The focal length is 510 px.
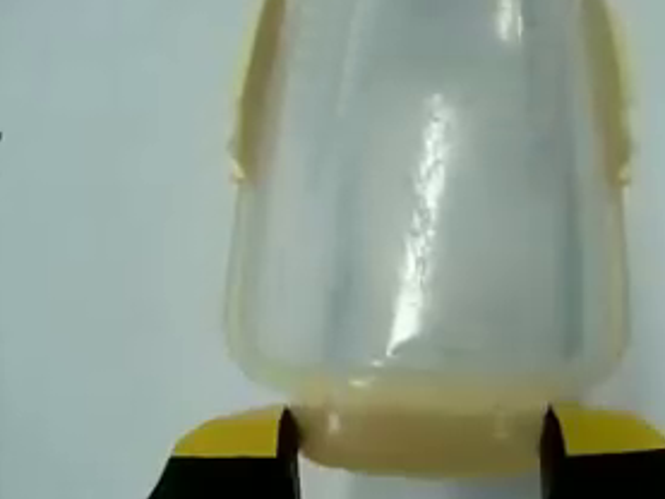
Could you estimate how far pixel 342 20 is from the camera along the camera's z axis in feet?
0.574

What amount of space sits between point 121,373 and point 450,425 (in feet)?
0.677

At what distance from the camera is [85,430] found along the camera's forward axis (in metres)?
0.260

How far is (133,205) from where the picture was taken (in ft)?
0.927

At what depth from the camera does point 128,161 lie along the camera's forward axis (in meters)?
0.293

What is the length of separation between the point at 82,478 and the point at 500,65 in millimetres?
304

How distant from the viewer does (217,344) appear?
0.806 feet

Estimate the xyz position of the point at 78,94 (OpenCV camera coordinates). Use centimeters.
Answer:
(-19.0, -10.3, 32.7)

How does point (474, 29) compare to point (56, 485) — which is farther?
point (56, 485)

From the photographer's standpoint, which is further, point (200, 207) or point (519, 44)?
point (200, 207)

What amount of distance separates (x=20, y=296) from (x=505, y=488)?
0.308 metres

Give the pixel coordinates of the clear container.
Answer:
[426,159]

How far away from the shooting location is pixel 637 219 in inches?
7.72

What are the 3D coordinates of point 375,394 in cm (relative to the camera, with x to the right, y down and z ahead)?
(0.9, 3.5, 12.0)

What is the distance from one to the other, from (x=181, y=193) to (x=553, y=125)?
0.199 metres

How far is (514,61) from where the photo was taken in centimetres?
15.7

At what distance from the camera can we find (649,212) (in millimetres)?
195

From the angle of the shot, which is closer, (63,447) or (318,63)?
(318,63)
